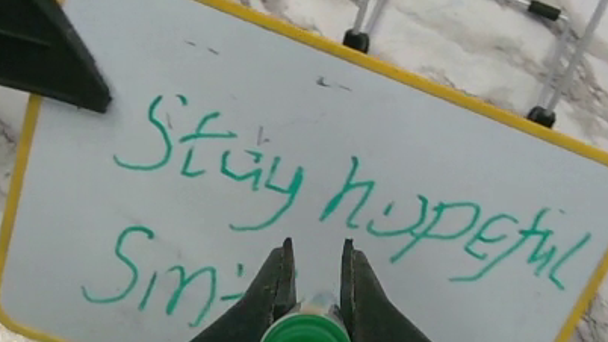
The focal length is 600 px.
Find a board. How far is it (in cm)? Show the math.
Position in the image: (250, 132)
Endpoints: (25, 128), (567, 337)
Apparent span = sqrt((567 - 25)**2 + (337 - 128)**2) = 581 px
Real span ~ 29.5 cm
Depth = focal length * real span / apparent span = 600 * 29.5 / 581 = 30.5 cm
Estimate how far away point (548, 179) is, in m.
0.287
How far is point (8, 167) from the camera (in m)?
0.405
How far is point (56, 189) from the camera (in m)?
0.298
